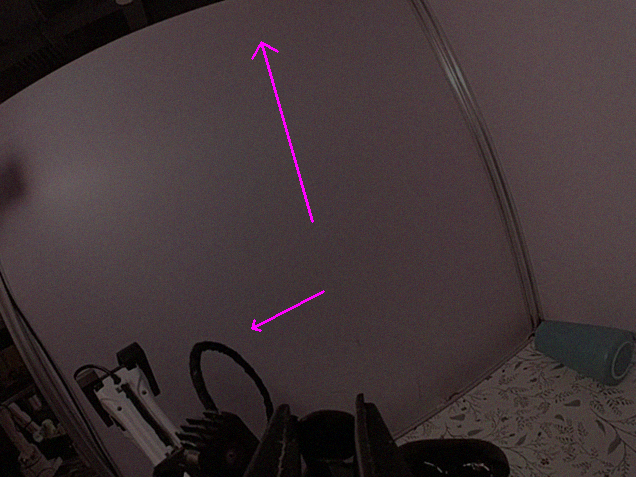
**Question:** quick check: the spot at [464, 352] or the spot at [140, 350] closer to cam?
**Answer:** spot at [140, 350]

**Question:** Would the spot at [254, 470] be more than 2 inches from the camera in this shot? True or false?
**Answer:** True

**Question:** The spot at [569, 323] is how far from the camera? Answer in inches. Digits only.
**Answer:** 22.9

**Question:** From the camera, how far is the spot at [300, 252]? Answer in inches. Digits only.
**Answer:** 25.9

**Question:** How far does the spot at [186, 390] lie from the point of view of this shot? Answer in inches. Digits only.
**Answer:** 23.9

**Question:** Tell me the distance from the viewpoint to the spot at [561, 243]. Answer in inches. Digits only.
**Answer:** 25.7

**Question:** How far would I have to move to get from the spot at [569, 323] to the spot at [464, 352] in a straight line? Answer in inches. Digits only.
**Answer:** 9.9

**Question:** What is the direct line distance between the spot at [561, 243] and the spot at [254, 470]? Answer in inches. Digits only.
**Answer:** 31.2

